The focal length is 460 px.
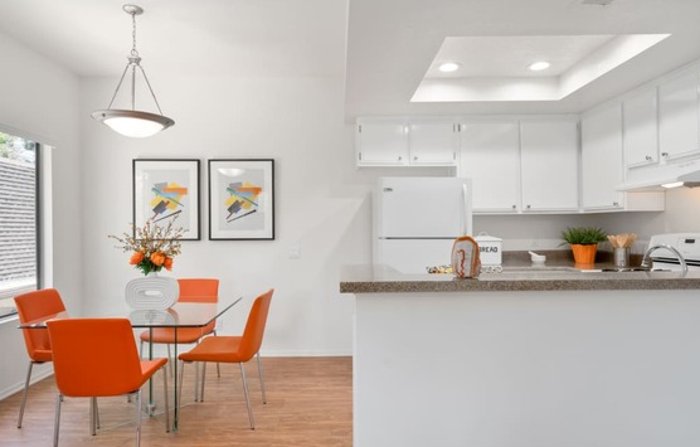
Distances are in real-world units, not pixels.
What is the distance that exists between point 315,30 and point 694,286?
2811mm

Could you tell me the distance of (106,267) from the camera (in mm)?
4335

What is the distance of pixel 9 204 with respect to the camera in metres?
3.51

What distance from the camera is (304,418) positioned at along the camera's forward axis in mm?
2915

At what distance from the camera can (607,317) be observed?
174cm

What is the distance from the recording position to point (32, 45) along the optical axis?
11.9 ft

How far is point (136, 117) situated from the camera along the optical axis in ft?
8.88

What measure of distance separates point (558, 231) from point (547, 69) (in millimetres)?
1616

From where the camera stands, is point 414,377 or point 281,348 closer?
point 414,377

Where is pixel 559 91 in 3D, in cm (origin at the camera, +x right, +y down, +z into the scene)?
(168, -106, 365)

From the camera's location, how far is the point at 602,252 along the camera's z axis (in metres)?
4.23

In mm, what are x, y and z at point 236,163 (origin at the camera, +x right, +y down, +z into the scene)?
(-1080, -573, 4324)

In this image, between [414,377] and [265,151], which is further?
[265,151]

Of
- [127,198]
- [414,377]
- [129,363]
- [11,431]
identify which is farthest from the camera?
[127,198]

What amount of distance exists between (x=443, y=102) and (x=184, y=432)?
2.99 m

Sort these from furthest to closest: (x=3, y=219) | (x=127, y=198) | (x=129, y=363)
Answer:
(x=127, y=198)
(x=3, y=219)
(x=129, y=363)

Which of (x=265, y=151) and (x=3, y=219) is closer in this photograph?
(x=3, y=219)

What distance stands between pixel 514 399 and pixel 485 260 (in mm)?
2233

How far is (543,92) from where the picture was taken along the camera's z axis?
368cm

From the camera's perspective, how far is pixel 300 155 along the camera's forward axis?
4382 millimetres

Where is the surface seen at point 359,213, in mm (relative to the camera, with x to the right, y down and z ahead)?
(91, -97, 4402)

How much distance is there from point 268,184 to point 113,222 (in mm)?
1509

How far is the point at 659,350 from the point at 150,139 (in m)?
4.20
